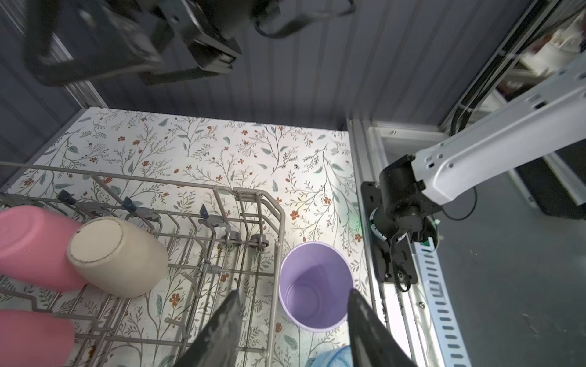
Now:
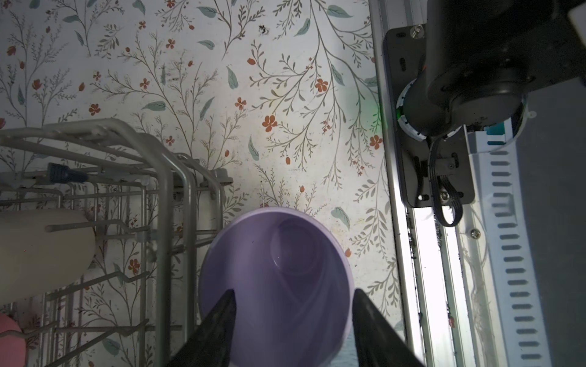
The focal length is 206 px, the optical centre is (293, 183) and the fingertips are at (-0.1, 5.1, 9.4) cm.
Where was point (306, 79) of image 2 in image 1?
[318, 195]
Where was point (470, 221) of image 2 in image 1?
[418, 297]
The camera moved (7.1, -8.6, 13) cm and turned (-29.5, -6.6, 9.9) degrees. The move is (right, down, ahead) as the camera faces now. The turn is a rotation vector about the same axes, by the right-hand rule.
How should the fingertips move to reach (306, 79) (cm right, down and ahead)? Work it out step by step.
In image 1: (318, 195)
Lens distortion: small
With the camera's turn undone = (318, 195) rotated by (29.5, 6.6, -9.9) degrees = (339, 73)
Disparity in x = 339 − 306 = 33 px
Pixels from centre = 339 − 293 = 46 px
Depth = (focal length × move right − pixels from centre × move ahead) ÷ disparity = (206 × 7.1 − 46 × 13) ÷ 33 = (1462.6 − 598) ÷ 33 = 864.6 ÷ 33 = 26.2 cm
Right of the camera ≈ 1.7 cm
Down from the camera ≈ -12.4 cm
From the fingertips = (right, down, depth) − fingertips = (1.7, -12.4, 26.2) − (-0.1, 5.1, 9.4) = (1.8, -17.5, 16.8) cm
Would the fingertips close on that exact spot? no
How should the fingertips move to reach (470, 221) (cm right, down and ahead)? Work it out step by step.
In image 1: (418, 297)
Lens distortion: small, but non-square pixels can throw off triangulation
Depth ≈ 22.3 cm
Right of the camera ≈ 19.3 cm
Down from the camera ≈ 3.8 cm
From the fingertips = (right, down, depth) − fingertips = (19.3, 3.8, 22.3) − (-0.1, 5.1, 9.4) = (19.4, -1.3, 12.9) cm
Would the fingertips close on that exact spot? no
